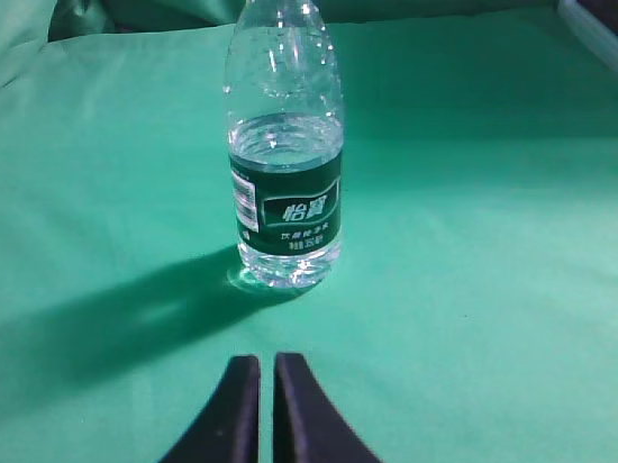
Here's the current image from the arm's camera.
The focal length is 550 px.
To bring the tool in line with the green cloth at (74, 320), nudge it left.
From the lens, the green cloth at (74, 320) is about 31.2 centimeters away.
